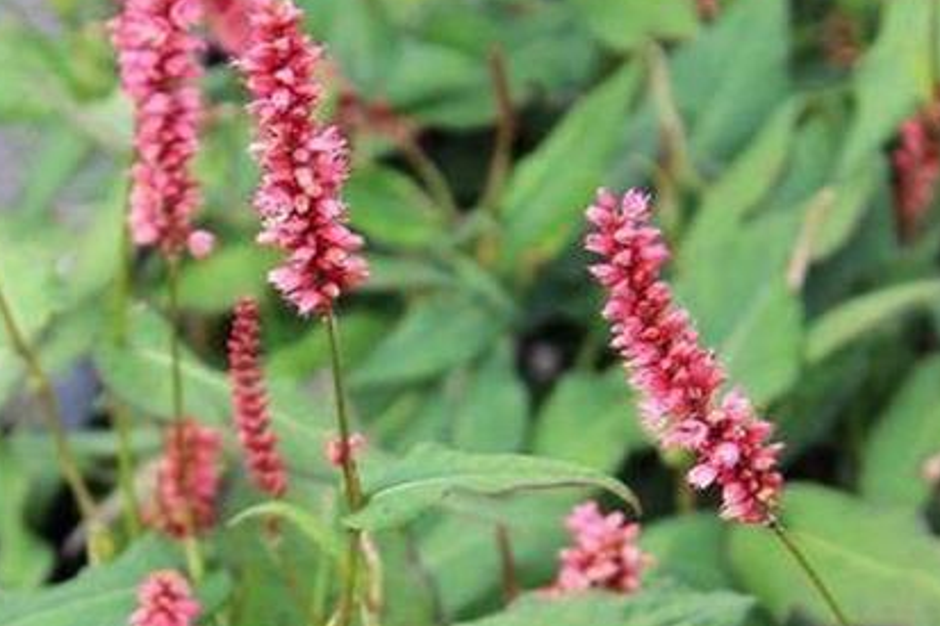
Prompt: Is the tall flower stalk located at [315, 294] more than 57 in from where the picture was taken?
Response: no

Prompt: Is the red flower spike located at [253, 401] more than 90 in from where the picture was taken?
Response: no

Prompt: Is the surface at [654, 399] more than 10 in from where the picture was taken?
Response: yes

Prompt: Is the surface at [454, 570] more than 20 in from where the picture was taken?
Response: yes

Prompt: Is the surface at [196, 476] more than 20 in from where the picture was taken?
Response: yes

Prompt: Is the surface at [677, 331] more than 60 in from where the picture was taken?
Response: no

